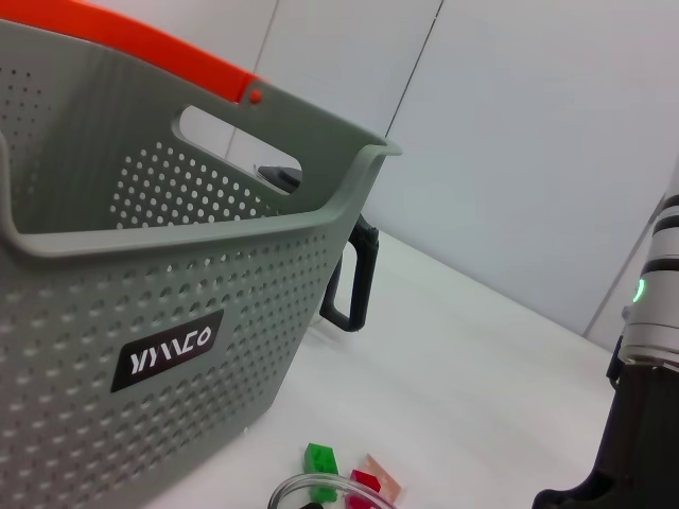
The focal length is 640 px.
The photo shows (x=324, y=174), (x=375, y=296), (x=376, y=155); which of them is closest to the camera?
(x=376, y=155)

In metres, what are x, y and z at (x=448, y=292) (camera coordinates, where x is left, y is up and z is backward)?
(-0.151, -0.044, -0.849)

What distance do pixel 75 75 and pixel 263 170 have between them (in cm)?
15.8

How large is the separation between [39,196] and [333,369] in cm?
25.9

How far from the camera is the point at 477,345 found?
711mm

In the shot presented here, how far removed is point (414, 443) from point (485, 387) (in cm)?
16.7

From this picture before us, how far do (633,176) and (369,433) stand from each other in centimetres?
59.3

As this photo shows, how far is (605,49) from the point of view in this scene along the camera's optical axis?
0.86m

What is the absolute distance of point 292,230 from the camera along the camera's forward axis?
0.929 ft

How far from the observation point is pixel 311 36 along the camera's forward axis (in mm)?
710

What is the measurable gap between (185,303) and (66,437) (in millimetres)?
62

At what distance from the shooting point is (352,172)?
329mm

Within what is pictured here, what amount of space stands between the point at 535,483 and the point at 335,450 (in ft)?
0.55

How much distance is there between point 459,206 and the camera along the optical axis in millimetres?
971

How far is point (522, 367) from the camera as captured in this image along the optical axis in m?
0.70

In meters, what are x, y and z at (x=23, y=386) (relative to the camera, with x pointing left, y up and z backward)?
(0.095, -0.039, -0.202)

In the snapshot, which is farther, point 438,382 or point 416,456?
point 438,382

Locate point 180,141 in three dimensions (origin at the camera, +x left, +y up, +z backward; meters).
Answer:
(0.110, 0.086, -0.471)

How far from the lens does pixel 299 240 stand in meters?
0.32

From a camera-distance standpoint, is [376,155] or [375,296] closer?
[376,155]

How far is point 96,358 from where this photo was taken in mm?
223

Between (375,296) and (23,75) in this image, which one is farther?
(375,296)

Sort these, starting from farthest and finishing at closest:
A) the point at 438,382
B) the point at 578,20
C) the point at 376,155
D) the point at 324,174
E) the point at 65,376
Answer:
the point at 578,20 → the point at 438,382 → the point at 324,174 → the point at 376,155 → the point at 65,376
